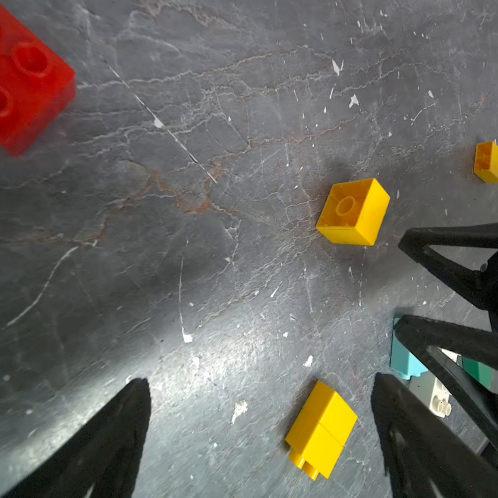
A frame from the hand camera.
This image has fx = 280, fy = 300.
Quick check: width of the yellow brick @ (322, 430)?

About 3.5 cm.

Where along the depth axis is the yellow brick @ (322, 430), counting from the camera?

Estimated at 16.3 cm.

